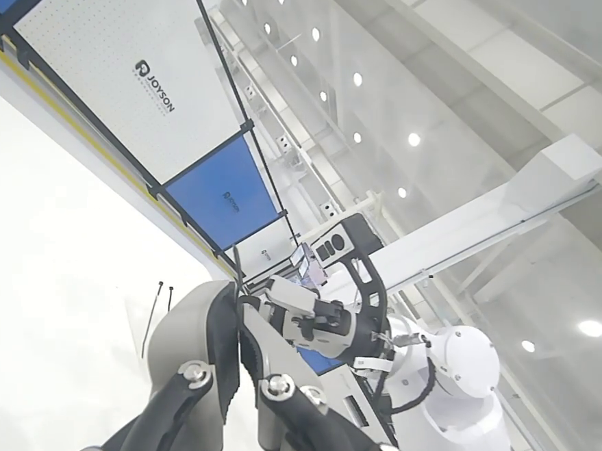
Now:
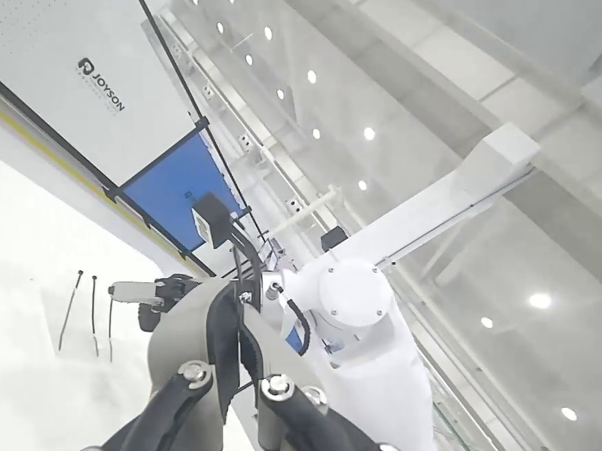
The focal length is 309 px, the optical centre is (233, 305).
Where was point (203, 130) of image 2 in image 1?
[248, 132]
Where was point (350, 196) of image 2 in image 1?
[388, 204]
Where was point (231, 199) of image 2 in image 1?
[268, 201]
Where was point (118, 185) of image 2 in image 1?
[161, 183]
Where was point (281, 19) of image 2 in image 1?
[330, 20]
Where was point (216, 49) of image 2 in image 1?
[261, 50]
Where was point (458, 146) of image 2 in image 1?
[512, 157]
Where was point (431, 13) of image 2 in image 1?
[492, 18]
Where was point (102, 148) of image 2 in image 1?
[149, 147]
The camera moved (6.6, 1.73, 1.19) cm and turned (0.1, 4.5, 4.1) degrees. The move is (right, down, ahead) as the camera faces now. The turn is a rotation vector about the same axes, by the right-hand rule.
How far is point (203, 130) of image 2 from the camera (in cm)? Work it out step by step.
Same point in image 1: (248, 132)
Lens distortion: small
Corrected for the turn = (248, 132) rotated by (-0.1, -4.5, -4.1) degrees = (211, 133)
Shift in x = 211 - 203 = 8 px, too small to triangulate
Estimated depth ~ 238.4 cm
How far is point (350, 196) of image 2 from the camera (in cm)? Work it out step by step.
Same point in image 1: (388, 204)
Lens distortion: small
Corrected for the turn = (388, 204) rotated by (-0.1, -4.5, -4.1) degrees = (351, 198)
Shift in y = 198 - 196 = 2 px, too small to triangulate
Estimated depth ~ 471.4 cm
